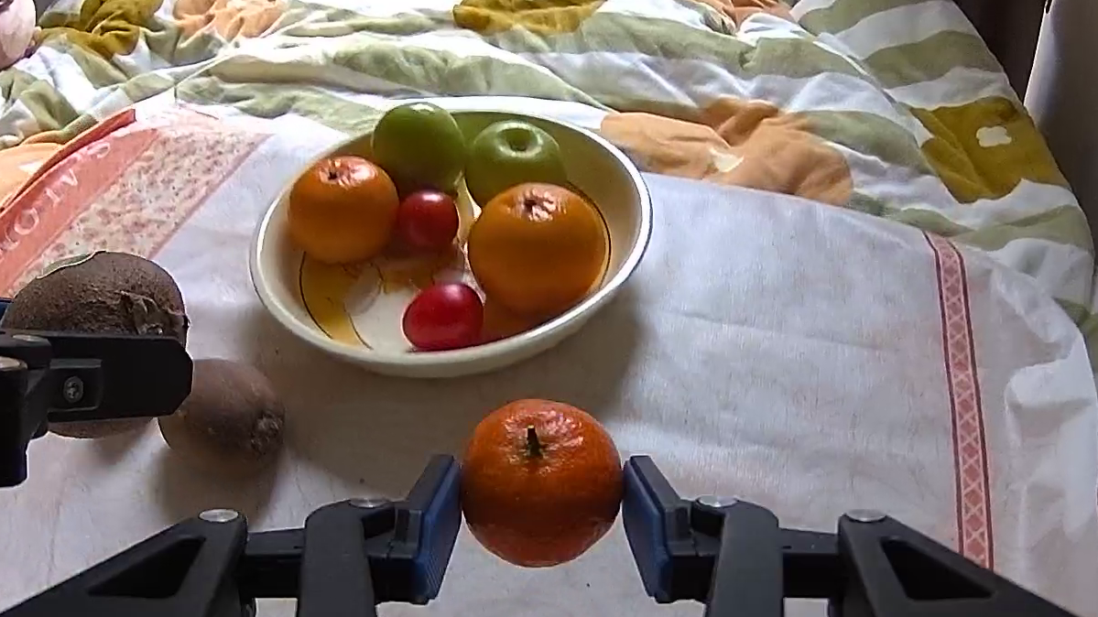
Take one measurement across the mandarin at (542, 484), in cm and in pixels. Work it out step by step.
Real size ~ 3.5 cm
Edges: (542, 399), (542, 568)
Size in the image = 568 - 399 = 169 px
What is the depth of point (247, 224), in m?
0.395
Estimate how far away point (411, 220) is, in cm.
34.1
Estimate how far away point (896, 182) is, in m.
0.668
